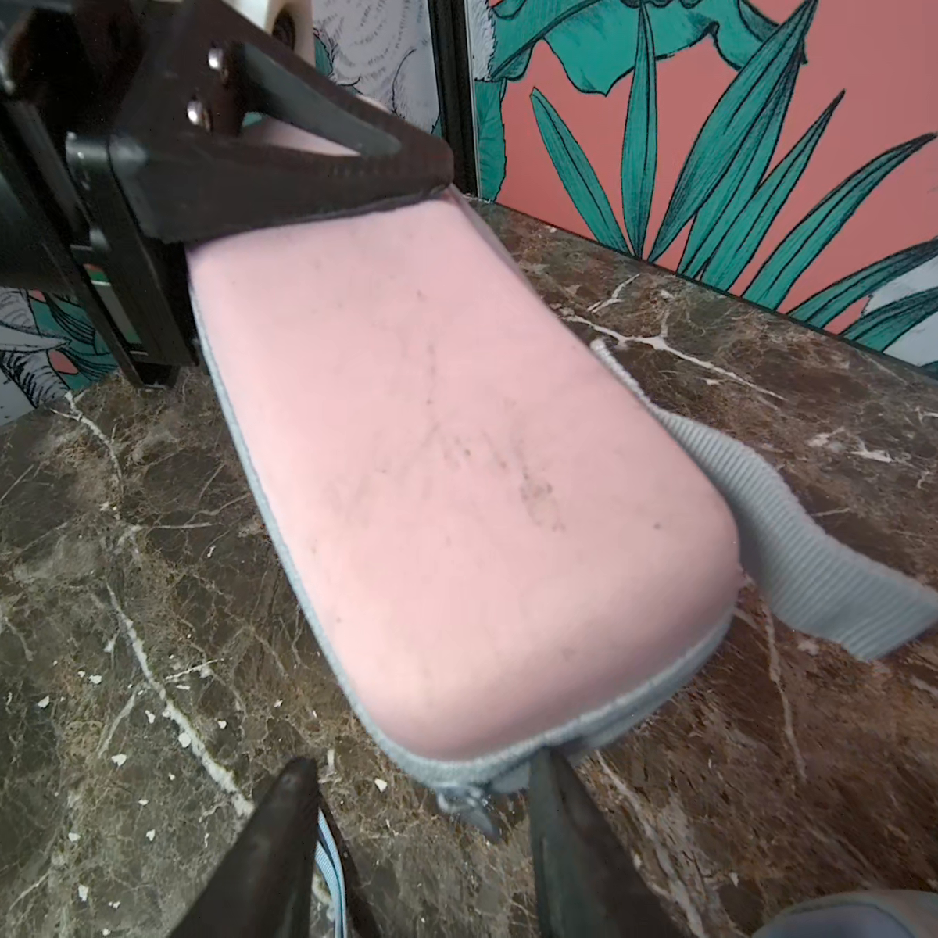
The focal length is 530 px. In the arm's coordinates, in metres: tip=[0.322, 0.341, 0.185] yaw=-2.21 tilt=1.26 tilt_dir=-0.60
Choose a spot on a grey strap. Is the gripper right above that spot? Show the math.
Grey strap: at (841, 597)
Spot straight below the gripper: (418, 782)
Gap right in the image ≈ 0.080 m
Gap up in the image ≈ 0.023 m
Image right, in the arm's axes = (cos(yaw), sin(yaw)) = (cos(-2.21), sin(-2.21)) = (-0.597, -0.803)
Image up, in the arm's axes = (-sin(yaw), cos(yaw)) = (0.803, -0.597)
Move = gap right * image right + gap up * image up = 0.080 * (-0.597, -0.803) + 0.023 * (0.803, -0.597) = (-0.029, -0.078) m
New position = tip + move = (0.322, 0.341) + (-0.029, -0.078) = (0.293, 0.263) m
Length of the move = sqrt((-0.029)^2 + (-0.078)^2) = 0.083 m
Lined up (within 0.02 m)? 0.083 >= 0.02, so no
